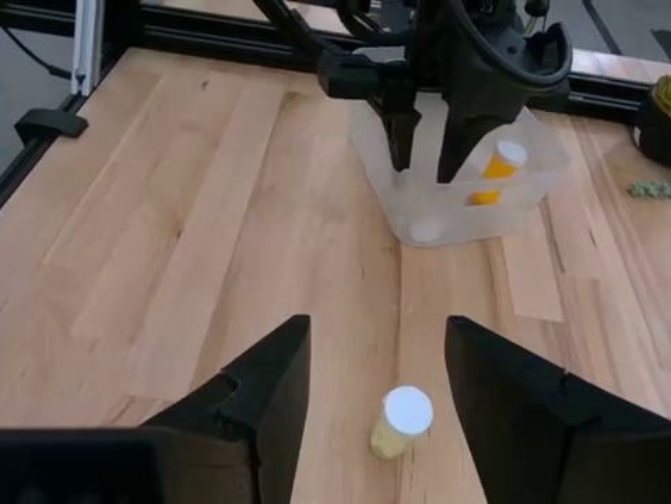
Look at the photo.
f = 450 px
Q1. Work out which of the white-capped bottle @ column 404, row 420 and point column 359, row 160 is closer to the camera.
A1. white-capped bottle @ column 404, row 420

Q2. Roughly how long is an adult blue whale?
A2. About 25 to 30 metres

Q3. Please report the distance between the lens and point column 182, row 112. Give it in millimeters. Just the number.
A3. 476

Q4. Does the table @ column 176, row 240 sit beyond the 200 mm mark from the camera? Answer yes or no.
A4. Yes

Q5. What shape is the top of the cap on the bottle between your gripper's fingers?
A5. Round and flat

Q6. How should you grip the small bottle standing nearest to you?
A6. Gently, by its sides, keeping it upright

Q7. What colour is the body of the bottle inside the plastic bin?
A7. It is orange.

